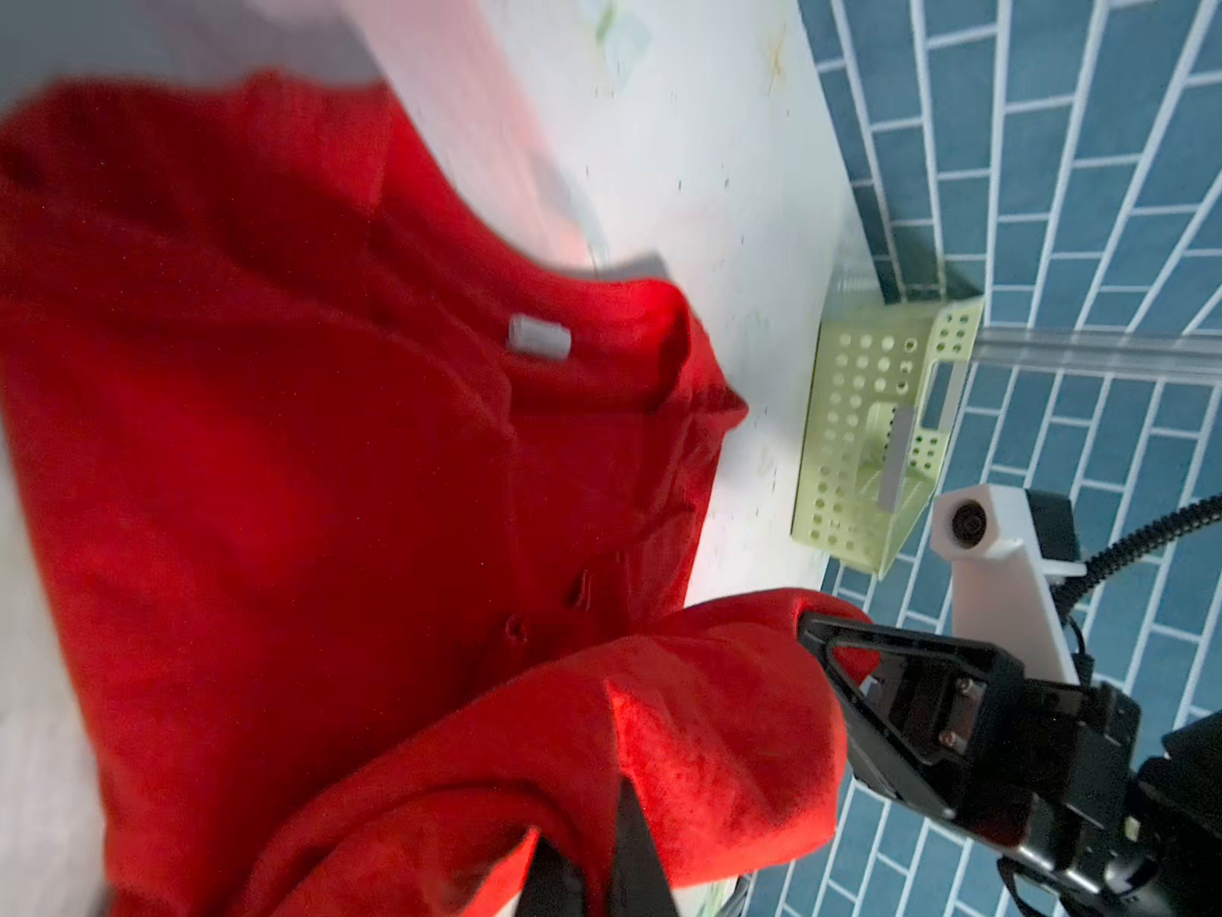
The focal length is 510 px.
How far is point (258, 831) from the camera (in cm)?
12.6
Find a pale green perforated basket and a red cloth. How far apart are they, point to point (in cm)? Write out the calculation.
Pale green perforated basket: pixel (871, 453), depth ≈ 42.5 cm
Red cloth: pixel (366, 523), depth ≈ 13.6 cm
Offset across the image ≈ 28.9 cm
Depth offset = 42.5 − 13.6 = 28.9 cm
Distance = √(offset across the image² + depth offset²) = √(28.9² + 28.9²) = 40.9 cm
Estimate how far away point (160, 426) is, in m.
0.102
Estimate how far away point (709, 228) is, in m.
0.264
